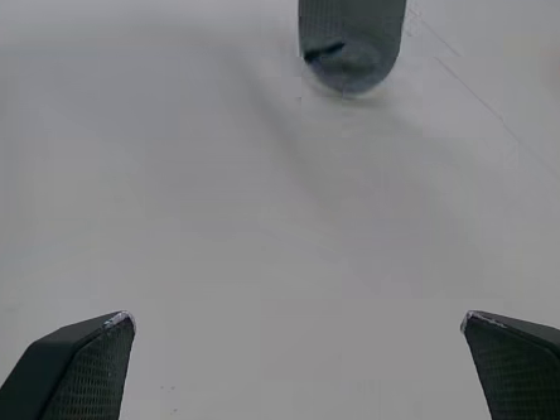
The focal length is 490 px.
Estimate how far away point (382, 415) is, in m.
0.20
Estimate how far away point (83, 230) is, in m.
0.26
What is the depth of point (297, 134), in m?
0.34
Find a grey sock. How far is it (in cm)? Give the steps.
Location: (352, 14)
Opposite edges: (300, 35), (400, 35)
Span in the image = 400 − 300 = 100 px
True span ≈ 6.5 cm
Distance from the camera = focal length × true span ÷ span in the image = 490 × 6.5 ÷ 100 = 31.9 cm
